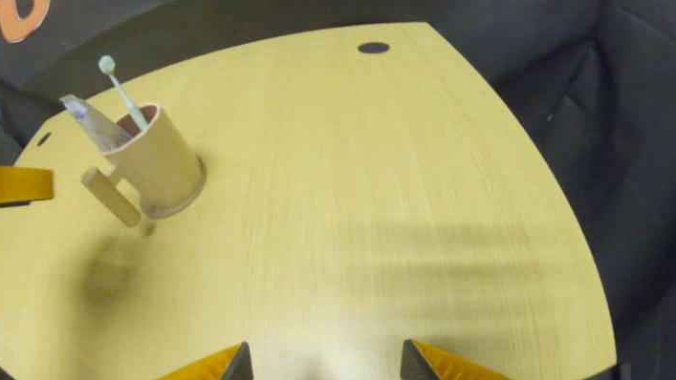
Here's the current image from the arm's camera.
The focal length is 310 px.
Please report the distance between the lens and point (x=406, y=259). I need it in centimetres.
24.1
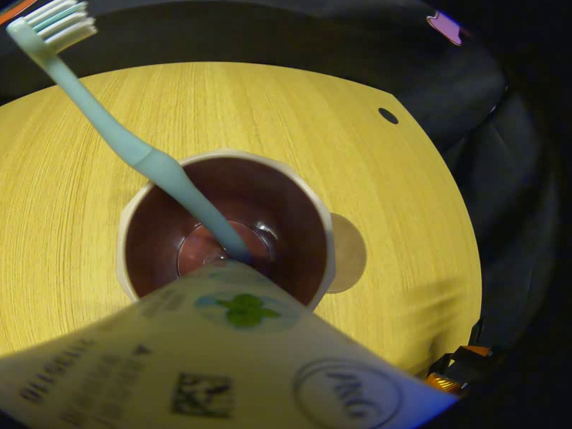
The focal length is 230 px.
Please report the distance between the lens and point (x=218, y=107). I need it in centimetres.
30.8
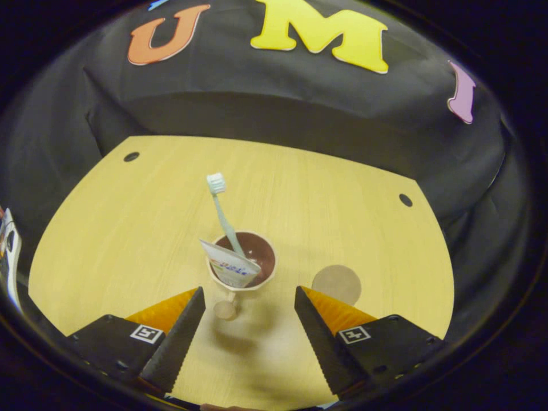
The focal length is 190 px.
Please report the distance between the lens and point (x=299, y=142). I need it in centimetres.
53.7
